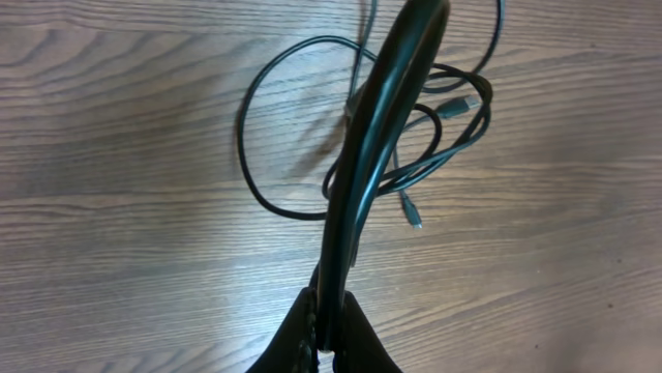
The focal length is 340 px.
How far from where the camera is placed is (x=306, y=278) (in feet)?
1.120

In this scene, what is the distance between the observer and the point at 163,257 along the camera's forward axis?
0.299m

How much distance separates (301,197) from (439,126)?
15.3 centimetres

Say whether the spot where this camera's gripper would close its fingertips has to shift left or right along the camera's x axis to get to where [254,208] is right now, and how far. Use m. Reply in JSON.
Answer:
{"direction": "left", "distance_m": 0.070}

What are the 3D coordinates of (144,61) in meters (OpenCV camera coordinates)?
(-0.144, -0.096, 0.256)

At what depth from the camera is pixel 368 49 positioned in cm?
29.7

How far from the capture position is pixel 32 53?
237 millimetres

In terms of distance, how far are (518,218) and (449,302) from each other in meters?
0.129

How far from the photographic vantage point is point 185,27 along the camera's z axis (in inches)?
10.11

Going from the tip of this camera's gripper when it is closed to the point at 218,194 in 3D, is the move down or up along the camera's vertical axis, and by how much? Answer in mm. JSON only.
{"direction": "up", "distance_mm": 28}

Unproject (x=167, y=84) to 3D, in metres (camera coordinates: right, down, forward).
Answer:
(-0.131, -0.081, 0.264)

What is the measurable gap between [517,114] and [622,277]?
318mm

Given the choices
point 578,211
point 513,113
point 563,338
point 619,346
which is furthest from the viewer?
point 619,346

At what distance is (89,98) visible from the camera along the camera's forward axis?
0.253 metres

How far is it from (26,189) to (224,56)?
0.607 feet

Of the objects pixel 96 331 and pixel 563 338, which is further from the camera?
pixel 563 338

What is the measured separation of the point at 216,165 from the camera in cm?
29.0

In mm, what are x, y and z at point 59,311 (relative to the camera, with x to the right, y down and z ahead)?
(-237, 107, 288)

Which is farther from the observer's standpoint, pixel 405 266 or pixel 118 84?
pixel 405 266

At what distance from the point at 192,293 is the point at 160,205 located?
3.56 inches

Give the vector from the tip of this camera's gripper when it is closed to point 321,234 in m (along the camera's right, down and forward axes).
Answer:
(-0.010, 0.013, 0.238)

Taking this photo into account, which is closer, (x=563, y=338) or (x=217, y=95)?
(x=217, y=95)

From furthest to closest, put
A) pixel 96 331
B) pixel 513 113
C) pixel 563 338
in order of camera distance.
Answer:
pixel 563 338
pixel 513 113
pixel 96 331

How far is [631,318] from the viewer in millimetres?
501

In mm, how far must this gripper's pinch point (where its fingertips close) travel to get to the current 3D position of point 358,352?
36

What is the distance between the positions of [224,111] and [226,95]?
1.3cm

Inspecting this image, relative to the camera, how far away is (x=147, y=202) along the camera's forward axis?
0.283m
